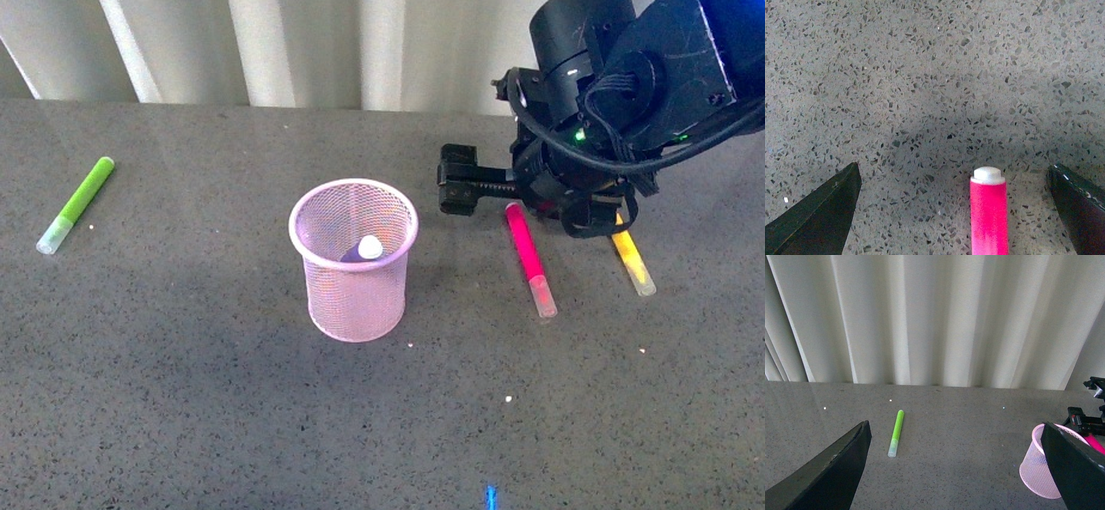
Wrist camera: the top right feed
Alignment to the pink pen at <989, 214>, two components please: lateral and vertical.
Right 1.4 cm, down 0.6 cm.
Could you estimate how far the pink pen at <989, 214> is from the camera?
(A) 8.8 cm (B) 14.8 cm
A
